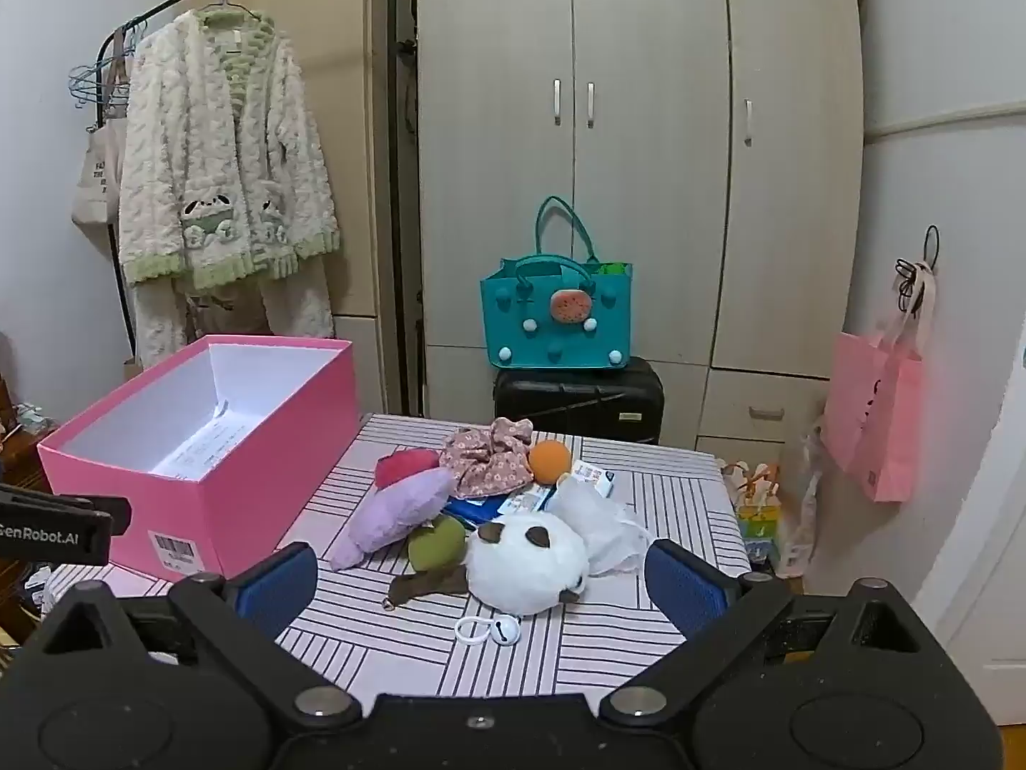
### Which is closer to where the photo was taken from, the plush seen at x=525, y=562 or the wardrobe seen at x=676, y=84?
The plush is closer.

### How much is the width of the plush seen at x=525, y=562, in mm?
Probably around 85 mm.

